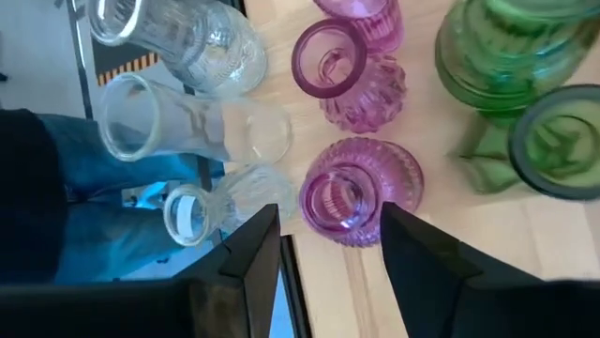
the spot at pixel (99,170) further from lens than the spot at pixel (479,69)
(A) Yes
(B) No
(A)
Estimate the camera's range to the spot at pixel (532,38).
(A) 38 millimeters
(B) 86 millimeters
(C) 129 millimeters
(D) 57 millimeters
(C)
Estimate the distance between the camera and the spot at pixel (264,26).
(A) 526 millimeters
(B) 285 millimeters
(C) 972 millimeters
(B)
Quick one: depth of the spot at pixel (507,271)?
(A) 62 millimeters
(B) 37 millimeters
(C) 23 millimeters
(A)
